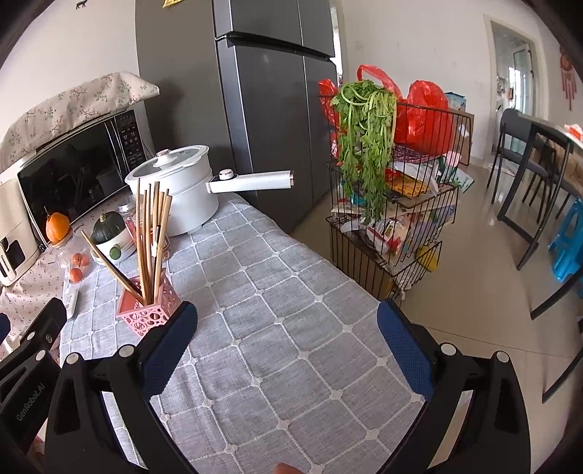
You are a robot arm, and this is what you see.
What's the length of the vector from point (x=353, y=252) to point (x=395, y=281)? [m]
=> 0.148 m
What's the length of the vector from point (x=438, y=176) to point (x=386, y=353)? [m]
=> 0.381 m
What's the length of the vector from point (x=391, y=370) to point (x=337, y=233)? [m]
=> 0.484 m
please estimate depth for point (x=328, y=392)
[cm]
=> 22.1 cm
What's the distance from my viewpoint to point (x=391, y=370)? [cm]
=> 22.7 cm
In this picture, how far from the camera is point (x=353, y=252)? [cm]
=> 62.8 cm
